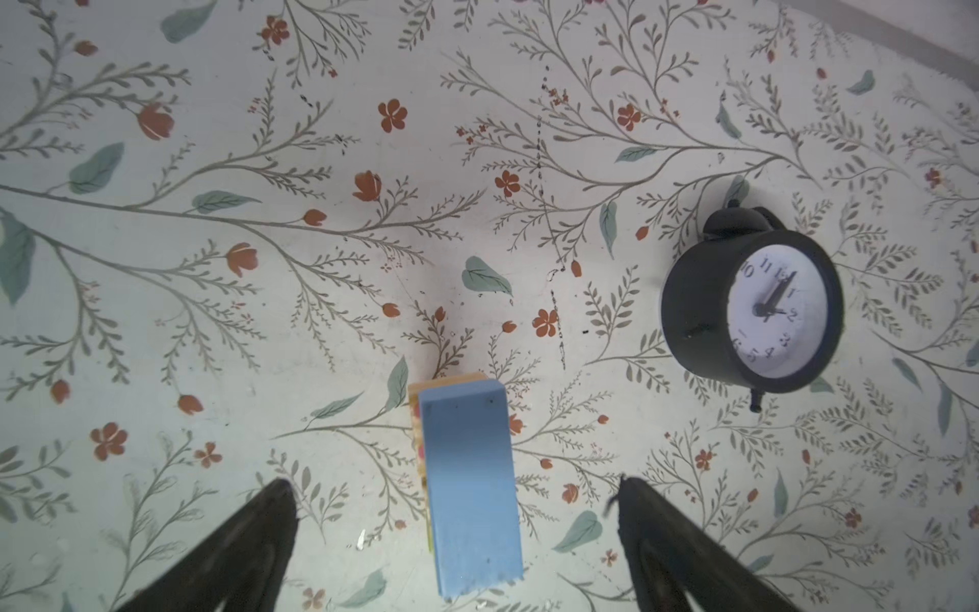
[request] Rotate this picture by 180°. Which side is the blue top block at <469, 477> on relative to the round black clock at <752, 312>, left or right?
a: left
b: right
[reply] b
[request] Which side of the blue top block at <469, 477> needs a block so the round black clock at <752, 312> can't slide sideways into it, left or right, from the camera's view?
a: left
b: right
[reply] b
